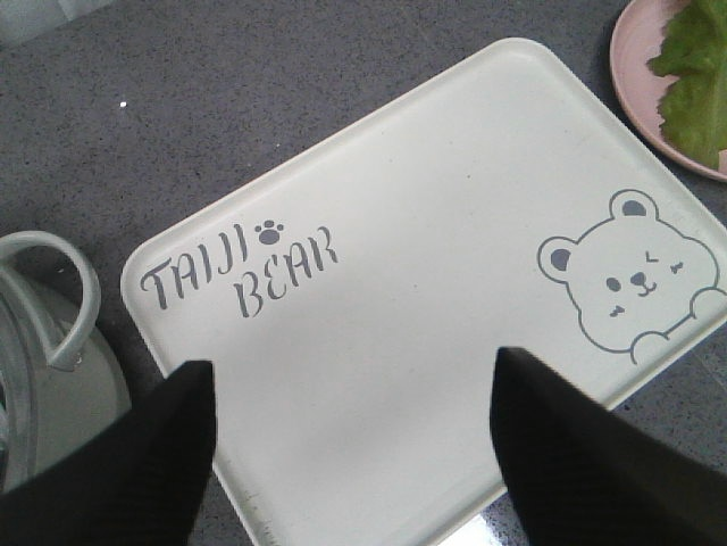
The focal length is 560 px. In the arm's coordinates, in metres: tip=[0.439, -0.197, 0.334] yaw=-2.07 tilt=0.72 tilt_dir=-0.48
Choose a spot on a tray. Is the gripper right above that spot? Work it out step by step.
Tray: pixel (489, 213)
Where the gripper would land: (345, 430)
Gap right in the image ≈ 0.104 m
Gap up in the image ≈ 0.152 m
Image right, in the arm's axes = (cos(yaw), sin(yaw)) = (cos(-2.07), sin(-2.07)) = (-0.479, -0.878)
Image up, in the arm's axes = (-sin(yaw), cos(yaw)) = (0.878, -0.479)
Move = gap right * image right + gap up * image up = 0.104 * (-0.479, -0.878) + 0.152 * (0.878, -0.479) = (0.084, -0.164) m
Goal = tip + move = (0.439, -0.197) + (0.084, -0.164) = (0.523, -0.361) m
Length of the move = sqrt(0.084^2 + (-0.164)^2) = 0.184 m
Lined up (within 0.02 m)? 0.184 >= 0.02, so no
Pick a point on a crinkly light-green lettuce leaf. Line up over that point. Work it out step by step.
Crinkly light-green lettuce leaf: pixel (693, 107)
Where the gripper would land: (345, 430)
Gap right in the image ≈ 0.262 m
Gap up in the image ≈ 0.234 m
Image right, in the arm's axes = (cos(yaw), sin(yaw)) = (cos(-2.07), sin(-2.07)) = (-0.479, -0.878)
Image up, in the arm's axes = (-sin(yaw), cos(yaw)) = (0.878, -0.479)
Move = gap right * image right + gap up * image up = 0.262 * (-0.479, -0.878) + 0.234 * (0.878, -0.479) = (0.080, -0.342) m
Goal = tip + move = (0.439, -0.197) + (0.080, -0.342) = (0.519, -0.539) m
Length of the move = sqrt(0.080^2 + (-0.342)^2) = 0.351 m
Already lined up (within 0.02 m)? 0.351 >= 0.02, so no
